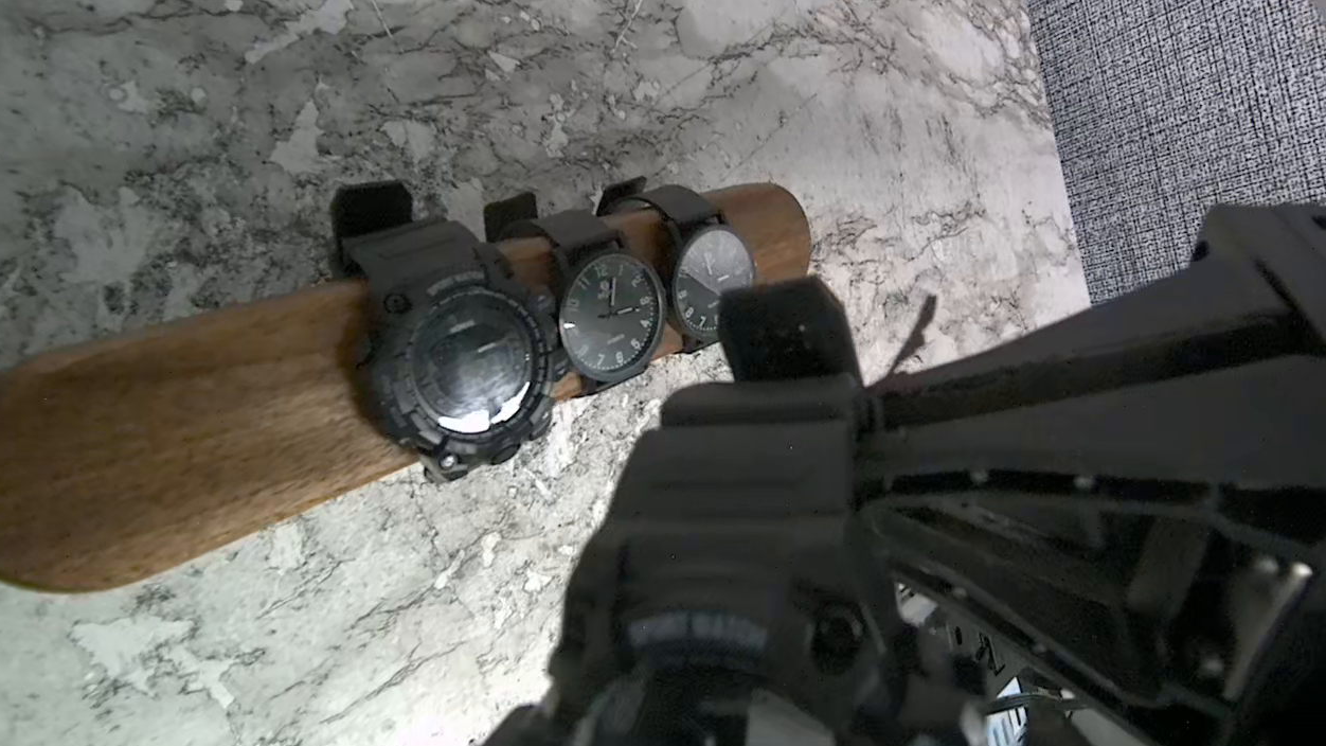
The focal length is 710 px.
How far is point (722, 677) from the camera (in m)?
0.071
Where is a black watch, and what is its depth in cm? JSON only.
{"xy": [464, 367], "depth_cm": 18.4}
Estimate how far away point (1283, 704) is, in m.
0.099
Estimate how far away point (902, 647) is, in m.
0.071
